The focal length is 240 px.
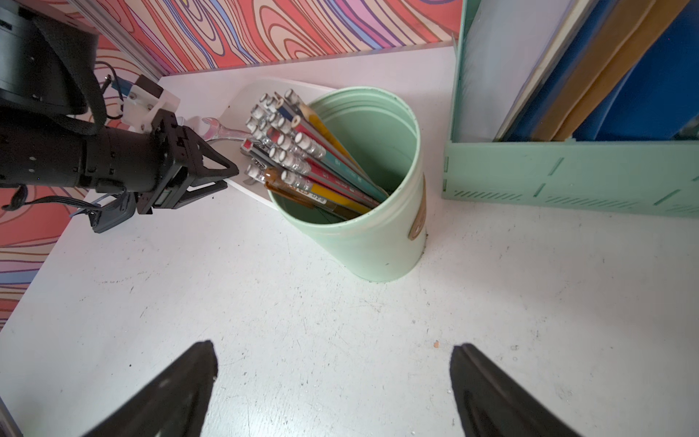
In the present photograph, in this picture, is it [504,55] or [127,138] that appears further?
[127,138]

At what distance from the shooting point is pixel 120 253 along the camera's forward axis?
442 mm

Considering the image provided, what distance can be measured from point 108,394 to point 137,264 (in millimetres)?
176

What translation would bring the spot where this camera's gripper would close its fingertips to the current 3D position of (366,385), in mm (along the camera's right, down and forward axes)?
(27, 102, 146)

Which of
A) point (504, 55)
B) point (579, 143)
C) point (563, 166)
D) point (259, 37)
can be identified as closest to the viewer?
point (579, 143)

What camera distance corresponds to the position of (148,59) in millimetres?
655

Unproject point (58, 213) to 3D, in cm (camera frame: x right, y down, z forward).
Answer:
(-63.4, -1.1, 55.4)

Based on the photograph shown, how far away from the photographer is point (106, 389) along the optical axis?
0.34 metres

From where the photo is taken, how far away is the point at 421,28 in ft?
1.28

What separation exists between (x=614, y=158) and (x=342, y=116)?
0.20 m

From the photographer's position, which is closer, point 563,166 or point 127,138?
point 563,166

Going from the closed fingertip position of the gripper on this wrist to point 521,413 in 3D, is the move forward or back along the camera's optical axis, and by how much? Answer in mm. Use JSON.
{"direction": "back", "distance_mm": 34}

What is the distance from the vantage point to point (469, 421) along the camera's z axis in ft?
0.27

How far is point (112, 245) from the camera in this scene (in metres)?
0.46

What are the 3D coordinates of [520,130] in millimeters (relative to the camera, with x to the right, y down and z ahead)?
(158, -72, 212)

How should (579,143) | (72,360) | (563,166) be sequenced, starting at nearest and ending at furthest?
(579,143) < (563,166) < (72,360)

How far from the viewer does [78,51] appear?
7.11 inches

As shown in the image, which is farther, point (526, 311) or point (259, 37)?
point (259, 37)

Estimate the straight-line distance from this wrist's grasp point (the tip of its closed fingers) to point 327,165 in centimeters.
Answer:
10.8

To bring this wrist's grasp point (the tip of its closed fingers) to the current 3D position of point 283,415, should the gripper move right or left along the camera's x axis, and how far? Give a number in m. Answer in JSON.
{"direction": "left", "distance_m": 0.058}

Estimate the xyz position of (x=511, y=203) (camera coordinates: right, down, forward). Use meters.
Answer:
(0.182, -0.015, 0.258)

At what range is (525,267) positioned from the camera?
0.23m

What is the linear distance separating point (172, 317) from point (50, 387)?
0.24 m

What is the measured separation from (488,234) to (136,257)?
0.54 m

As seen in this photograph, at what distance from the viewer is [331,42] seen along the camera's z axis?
46.0 cm

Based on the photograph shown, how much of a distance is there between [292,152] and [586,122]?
0.677ft

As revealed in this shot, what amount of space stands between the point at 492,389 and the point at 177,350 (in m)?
0.38
